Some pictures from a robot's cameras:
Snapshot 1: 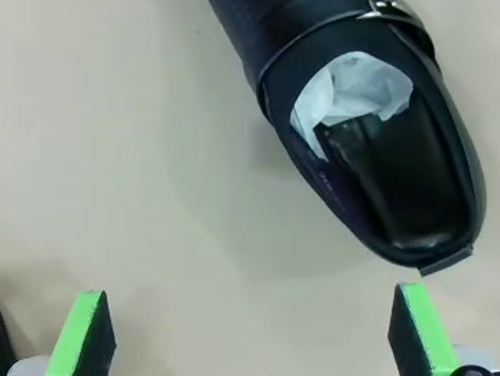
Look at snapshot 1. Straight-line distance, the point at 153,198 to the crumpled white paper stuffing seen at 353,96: 16.0 cm.
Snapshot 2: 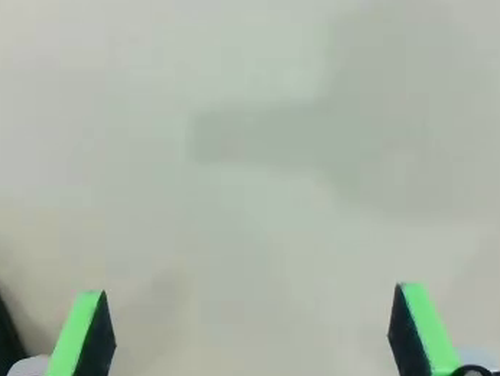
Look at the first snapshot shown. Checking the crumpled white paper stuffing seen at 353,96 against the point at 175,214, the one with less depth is the crumpled white paper stuffing seen at 353,96.
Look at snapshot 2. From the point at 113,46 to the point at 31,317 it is 19.3 cm.
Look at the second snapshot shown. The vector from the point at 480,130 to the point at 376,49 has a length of 6.9 cm.
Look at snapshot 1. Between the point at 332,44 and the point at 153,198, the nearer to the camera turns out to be the point at 332,44.
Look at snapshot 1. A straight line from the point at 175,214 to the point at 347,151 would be 14.5 cm long.
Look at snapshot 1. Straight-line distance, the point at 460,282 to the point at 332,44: 19.0 cm.
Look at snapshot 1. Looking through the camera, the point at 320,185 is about 23.1 cm away.
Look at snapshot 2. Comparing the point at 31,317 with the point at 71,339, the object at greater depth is the point at 31,317.
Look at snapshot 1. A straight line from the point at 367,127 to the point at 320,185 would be 3.4 cm long.
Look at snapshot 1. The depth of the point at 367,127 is 23.2 cm.
